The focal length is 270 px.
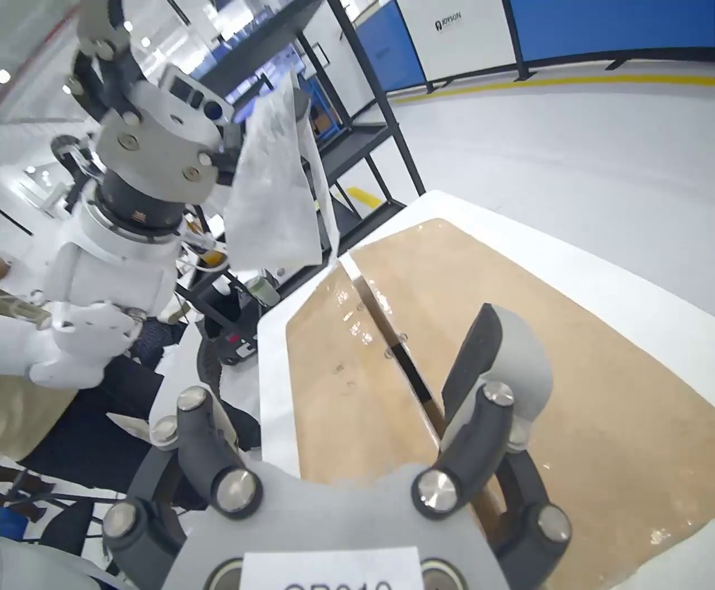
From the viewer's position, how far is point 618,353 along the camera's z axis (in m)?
0.142

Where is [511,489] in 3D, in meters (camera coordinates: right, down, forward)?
(0.048, 0.055, 0.076)

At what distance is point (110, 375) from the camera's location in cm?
63.0

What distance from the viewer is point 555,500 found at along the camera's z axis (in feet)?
0.349

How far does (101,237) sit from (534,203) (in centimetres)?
153.3

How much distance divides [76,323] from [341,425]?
0.242 meters

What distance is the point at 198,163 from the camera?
16.9cm

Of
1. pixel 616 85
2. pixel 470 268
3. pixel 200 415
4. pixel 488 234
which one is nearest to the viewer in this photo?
pixel 200 415

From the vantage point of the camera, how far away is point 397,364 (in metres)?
0.194

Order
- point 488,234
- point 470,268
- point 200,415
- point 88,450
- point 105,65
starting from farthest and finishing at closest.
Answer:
point 88,450
point 488,234
point 470,268
point 105,65
point 200,415

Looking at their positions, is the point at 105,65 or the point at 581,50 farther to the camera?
the point at 581,50

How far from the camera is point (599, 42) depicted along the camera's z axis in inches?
58.78

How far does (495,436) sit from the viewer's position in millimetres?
63

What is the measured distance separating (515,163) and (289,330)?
1.740 meters

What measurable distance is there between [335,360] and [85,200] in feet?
0.745

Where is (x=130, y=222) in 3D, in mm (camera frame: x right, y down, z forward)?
(-160, -57, 192)

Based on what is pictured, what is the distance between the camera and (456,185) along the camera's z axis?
5.363 ft

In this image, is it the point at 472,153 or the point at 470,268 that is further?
the point at 472,153

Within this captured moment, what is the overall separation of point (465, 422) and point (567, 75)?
2871 mm

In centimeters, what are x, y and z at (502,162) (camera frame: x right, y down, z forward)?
(92.5, -82.3, 154.4)

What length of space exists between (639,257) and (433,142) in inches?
71.56

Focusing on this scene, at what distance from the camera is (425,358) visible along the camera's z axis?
0.178 meters

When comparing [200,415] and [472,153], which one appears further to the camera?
[472,153]
